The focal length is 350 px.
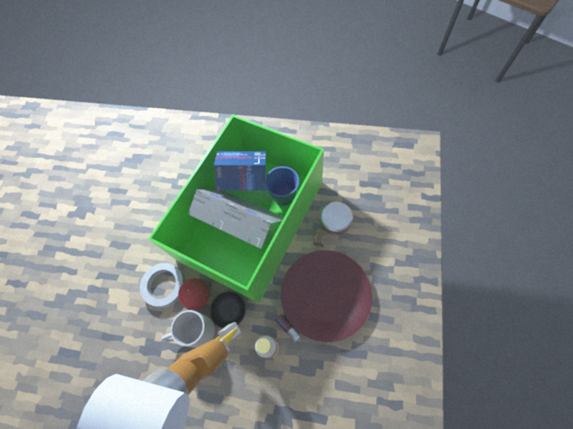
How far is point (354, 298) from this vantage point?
0.86m

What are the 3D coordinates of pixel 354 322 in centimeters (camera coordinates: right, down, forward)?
(16.1, 25.7, 83.3)

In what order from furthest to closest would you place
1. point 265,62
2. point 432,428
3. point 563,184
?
point 265,62 → point 563,184 → point 432,428

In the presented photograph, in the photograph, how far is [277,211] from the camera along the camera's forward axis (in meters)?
0.97

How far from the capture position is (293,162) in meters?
0.97

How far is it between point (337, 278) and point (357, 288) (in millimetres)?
54

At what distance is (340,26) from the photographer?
7.698 ft

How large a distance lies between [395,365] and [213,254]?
0.52m

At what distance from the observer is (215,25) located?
2.44 meters

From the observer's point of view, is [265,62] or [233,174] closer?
[233,174]

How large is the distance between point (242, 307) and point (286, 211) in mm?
282

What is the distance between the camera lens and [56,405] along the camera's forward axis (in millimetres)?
823

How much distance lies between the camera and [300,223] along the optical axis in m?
0.95

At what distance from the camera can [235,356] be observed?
83.6 centimetres

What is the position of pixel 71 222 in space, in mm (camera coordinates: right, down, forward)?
(-622, 22, 1012)

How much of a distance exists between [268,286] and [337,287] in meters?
0.17

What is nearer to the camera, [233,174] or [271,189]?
[233,174]
